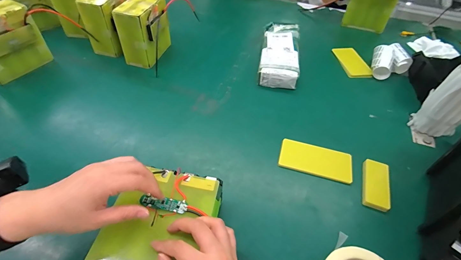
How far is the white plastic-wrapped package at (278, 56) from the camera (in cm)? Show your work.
Edge pixels: (283, 23), (277, 88)
Physical size ≈ 18.7 cm
Size in pixels = √((283 − 277)² + (88 − 23)²) = 65 px
Focal length ≈ 250 px
Distance from the camera = focal length × physical size ÷ size in pixels = 250 × 18.7 ÷ 65 = 71.9 cm
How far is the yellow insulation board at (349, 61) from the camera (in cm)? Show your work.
Edge pixels: (331, 49), (371, 77)
Physical size ≈ 14.4 cm
Size in pixels = √((371 − 331)² + (77 − 49)²) = 49 px
Distance from the camera = focal length × physical size ÷ size in pixels = 250 × 14.4 ÷ 49 = 73.5 cm
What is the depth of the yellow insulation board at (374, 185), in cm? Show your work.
Edge pixels: (376, 161), (376, 209)
Physical size ≈ 8.9 cm
Size in pixels = 209 − 161 = 48 px
Distance from the camera = focal length × physical size ÷ size in pixels = 250 × 8.9 ÷ 48 = 46.4 cm
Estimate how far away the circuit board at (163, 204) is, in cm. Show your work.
Edge pixels: (139, 200), (187, 207)
Physical size ≈ 6.7 cm
Size in pixels = √((187 − 139)² + (207 − 200)²) = 49 px
Distance from the camera = focal length × physical size ÷ size in pixels = 250 × 6.7 ÷ 49 = 34.2 cm
